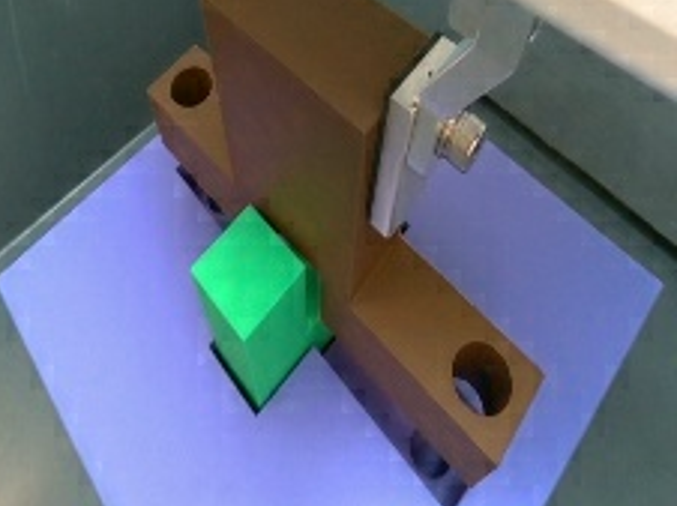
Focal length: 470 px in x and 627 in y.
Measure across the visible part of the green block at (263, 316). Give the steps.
True size ~ 5.8 cm
Opposite edges: (203, 253), (300, 355)
Size in pixels = sqrt((300 - 203)**2 + (355 - 253)**2) = 141 px
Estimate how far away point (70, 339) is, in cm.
21.8
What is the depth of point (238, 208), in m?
0.21
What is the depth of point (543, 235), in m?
0.23
